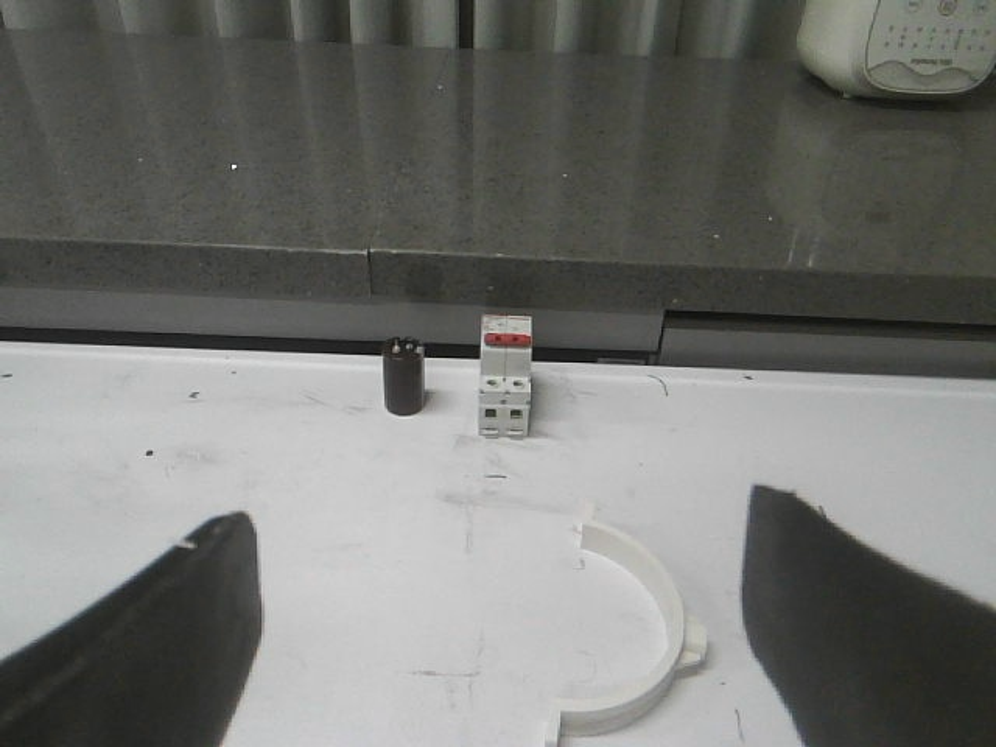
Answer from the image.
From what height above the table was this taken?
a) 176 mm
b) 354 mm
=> b
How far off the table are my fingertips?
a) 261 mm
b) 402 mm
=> a
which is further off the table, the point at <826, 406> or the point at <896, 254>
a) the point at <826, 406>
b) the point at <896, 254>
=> b
